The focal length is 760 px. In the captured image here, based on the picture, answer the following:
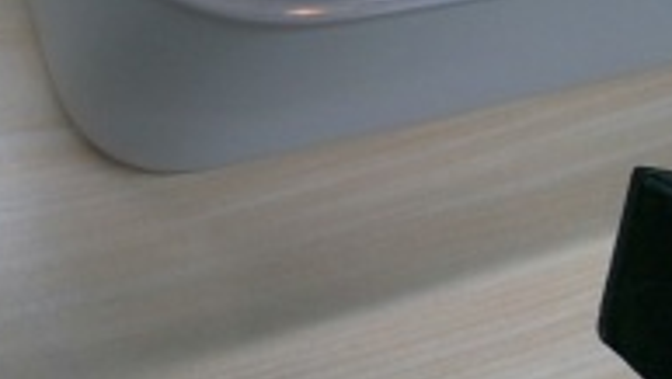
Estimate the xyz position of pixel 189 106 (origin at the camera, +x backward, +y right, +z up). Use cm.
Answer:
(-14.6, -2.9, 1.6)

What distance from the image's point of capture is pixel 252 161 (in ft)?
0.628

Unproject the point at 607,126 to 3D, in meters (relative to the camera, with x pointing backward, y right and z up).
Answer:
(-0.248, 0.079, 0.019)

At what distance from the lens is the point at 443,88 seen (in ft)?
0.609

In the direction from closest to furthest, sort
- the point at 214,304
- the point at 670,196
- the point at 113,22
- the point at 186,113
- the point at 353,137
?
the point at 670,196
the point at 113,22
the point at 186,113
the point at 214,304
the point at 353,137

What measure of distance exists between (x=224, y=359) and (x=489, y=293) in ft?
0.242

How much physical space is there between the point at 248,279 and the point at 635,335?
0.342 ft

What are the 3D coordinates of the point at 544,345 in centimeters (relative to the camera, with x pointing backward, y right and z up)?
(-20.8, 5.2, -4.0)

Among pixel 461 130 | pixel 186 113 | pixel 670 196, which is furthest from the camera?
pixel 461 130

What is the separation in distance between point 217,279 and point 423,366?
55 mm

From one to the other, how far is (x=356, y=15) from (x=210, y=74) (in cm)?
2.8

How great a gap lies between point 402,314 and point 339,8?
95mm

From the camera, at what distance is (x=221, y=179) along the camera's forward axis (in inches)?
7.54

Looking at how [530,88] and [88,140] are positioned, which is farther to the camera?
[530,88]

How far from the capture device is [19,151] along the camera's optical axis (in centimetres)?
17.4

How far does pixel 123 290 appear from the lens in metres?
0.171

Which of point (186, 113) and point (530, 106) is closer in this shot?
point (186, 113)

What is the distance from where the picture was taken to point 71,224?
0.172m

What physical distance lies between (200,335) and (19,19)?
0.314 feet

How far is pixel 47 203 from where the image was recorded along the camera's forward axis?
17.2 cm

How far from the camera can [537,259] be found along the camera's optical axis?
0.218 meters

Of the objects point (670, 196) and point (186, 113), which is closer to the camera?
point (670, 196)

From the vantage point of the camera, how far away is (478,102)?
20.9 centimetres
